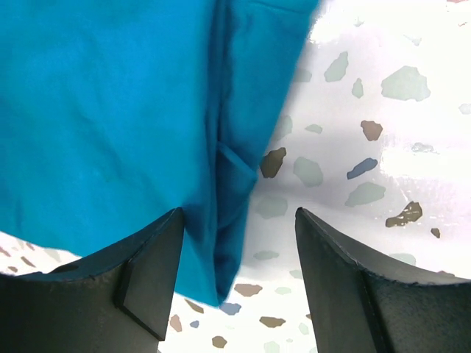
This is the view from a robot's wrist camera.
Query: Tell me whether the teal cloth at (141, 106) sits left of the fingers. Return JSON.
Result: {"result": true}
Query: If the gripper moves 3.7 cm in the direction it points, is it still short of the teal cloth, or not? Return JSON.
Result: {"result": true}
